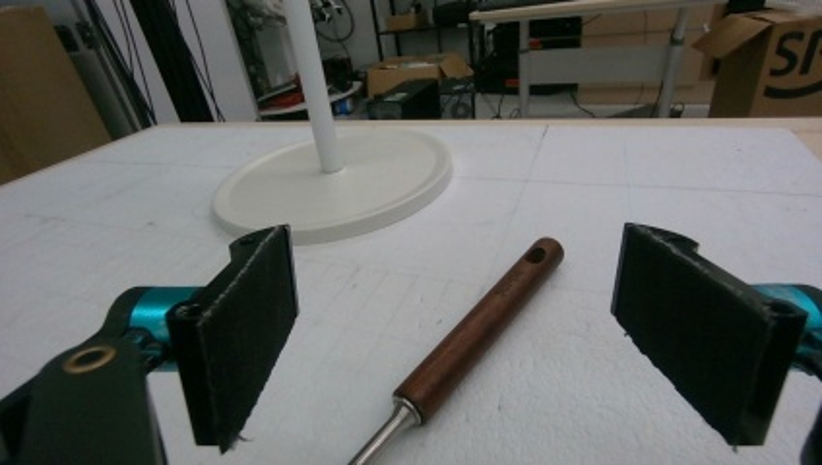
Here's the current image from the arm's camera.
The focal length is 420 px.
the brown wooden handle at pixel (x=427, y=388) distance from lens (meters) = 0.162
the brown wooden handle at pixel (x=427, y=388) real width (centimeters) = 1.5
